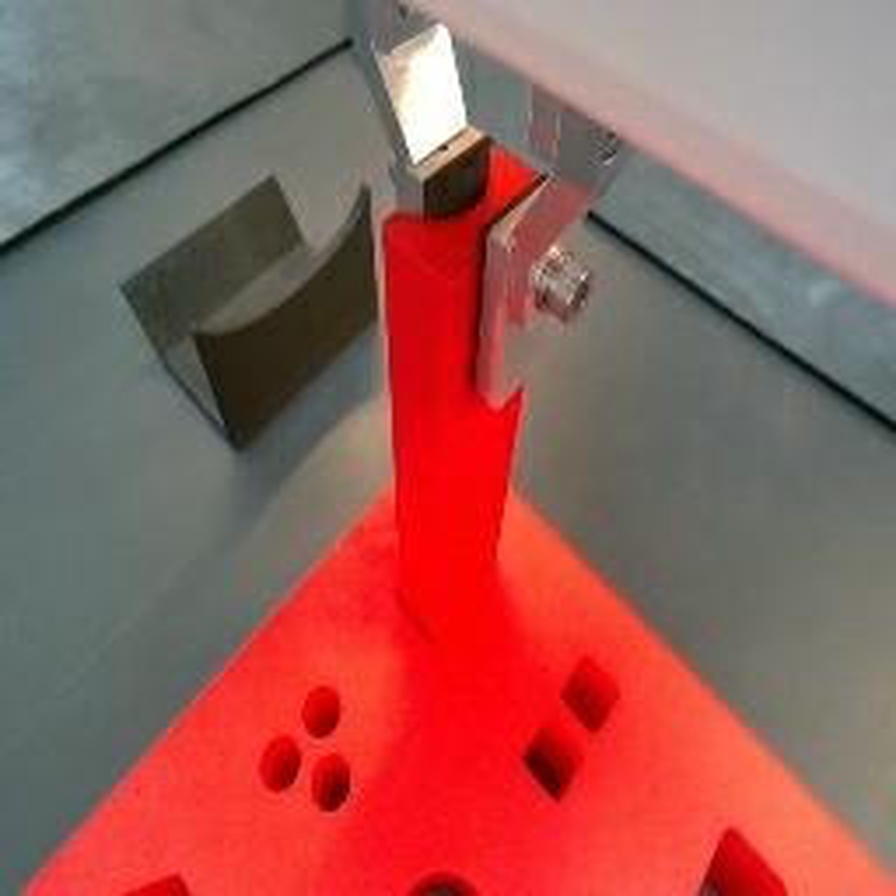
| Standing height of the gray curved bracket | 2.6 inches. |
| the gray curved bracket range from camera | 14.5 inches. |
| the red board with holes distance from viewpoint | 8.5 inches. |
